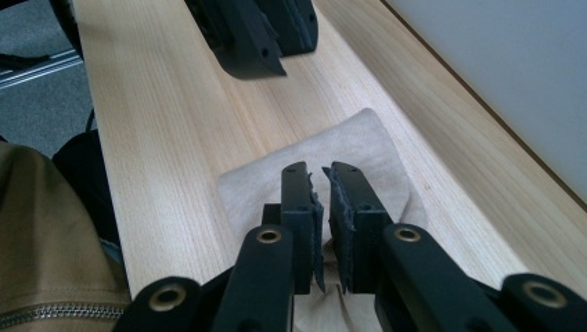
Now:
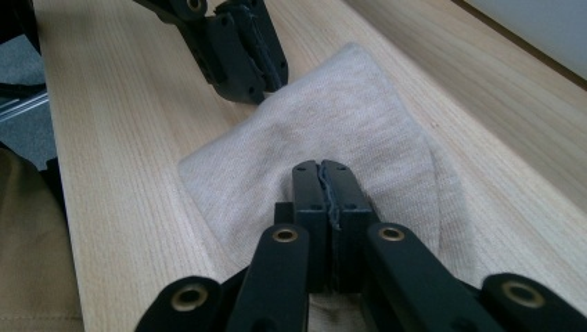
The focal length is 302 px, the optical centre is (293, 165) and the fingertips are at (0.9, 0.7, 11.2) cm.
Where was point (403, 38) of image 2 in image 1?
[409, 104]
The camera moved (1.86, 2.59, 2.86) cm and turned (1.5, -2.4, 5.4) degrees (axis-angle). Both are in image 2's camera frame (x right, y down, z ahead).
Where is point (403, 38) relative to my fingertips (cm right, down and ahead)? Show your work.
Match in image 1: (409, 104)
Lens distortion: small
Without the rotation = (409, 104) rotated by (-1.5, 2.4, -5.4) degrees = (417, 100)
Parallax in y = 100 - 38 = 62 px
Pixels from centre = 100 - 165 = -65 px
Depth = (focal length × move down - pixels from centre × move ahead) / parallax = (302 × 2.59 - (-65) × 2.86) / 62 = (782.18 - (-185.9)) / 62 = 968.08 / 62 = 15.6 cm
Right of the camera ≈ 5.8 cm
Down from the camera ≈ -6.7 cm
From the fingertips = (right, down, depth) - fingertips = (5.8, -6.7, 15.6) - (0.9, 0.7, 11.2) = (4.9, -7.4, 4.4) cm
Would the fingertips close on that exact spot? no
